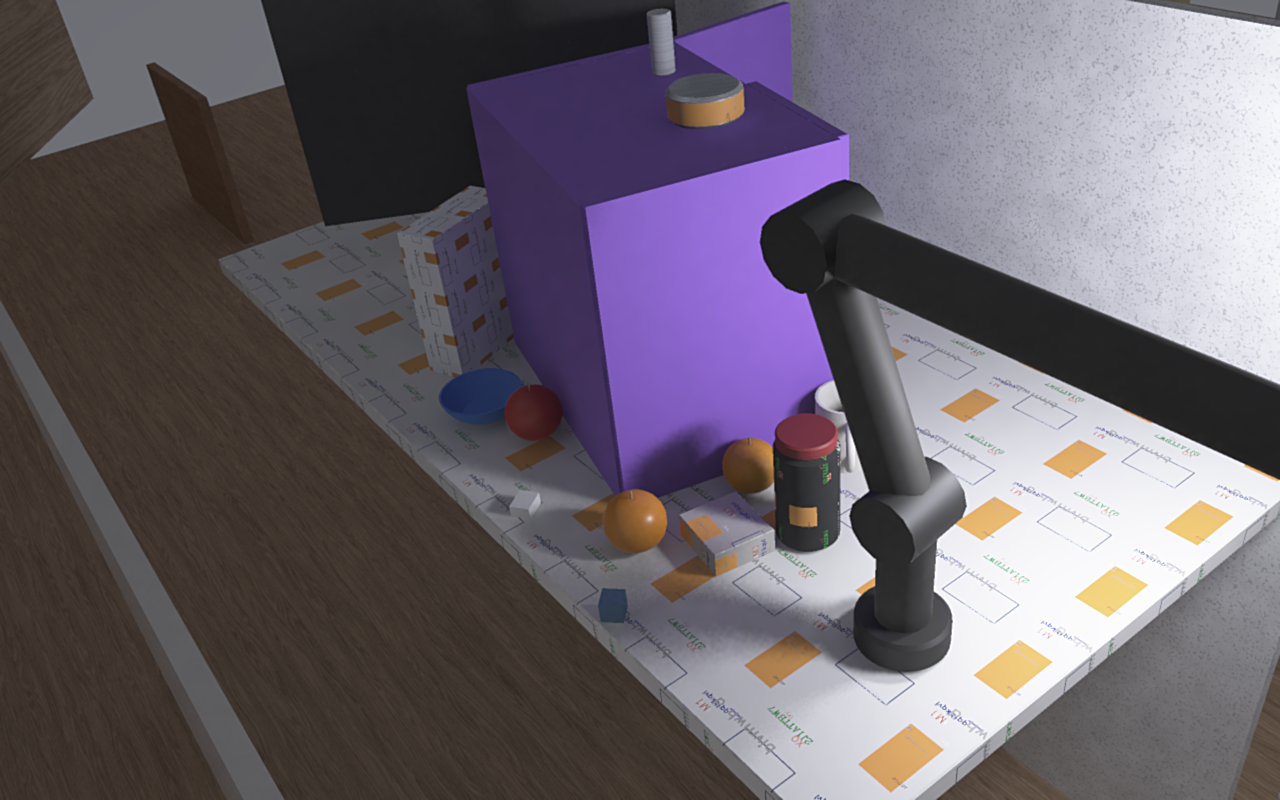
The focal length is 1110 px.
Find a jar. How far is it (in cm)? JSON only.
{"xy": [807, 482], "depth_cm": 113.0}
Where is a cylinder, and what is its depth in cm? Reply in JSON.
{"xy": [661, 42], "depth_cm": 133.7}
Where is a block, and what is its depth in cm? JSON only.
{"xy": [525, 504], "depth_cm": 128.1}
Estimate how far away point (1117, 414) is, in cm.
133.4
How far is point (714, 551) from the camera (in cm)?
116.1
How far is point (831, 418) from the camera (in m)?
1.26
